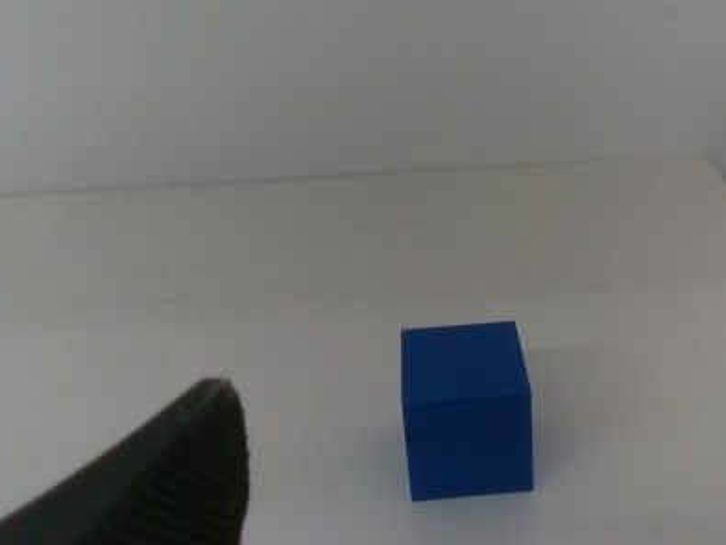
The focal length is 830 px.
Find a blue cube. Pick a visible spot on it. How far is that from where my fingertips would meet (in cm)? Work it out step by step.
Where the fingertips would meet: at (495, 442), depth ≈ 11.9 cm
Blue cube: at (466, 407), depth ≈ 31.4 cm
Ahead = object depth - fingertip depth = 31.4 - 11.9 = 19.5 cm
Right of the fingertips ≈ 0.1 cm
Down from the fingertips ≈ 4.0 cm
Distance = √(ahead² + right² + down²) = √(19.5² + 0.1² + 4.0²) = 19.9 cm
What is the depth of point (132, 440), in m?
0.096
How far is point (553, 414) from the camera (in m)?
0.380
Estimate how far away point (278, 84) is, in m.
0.632
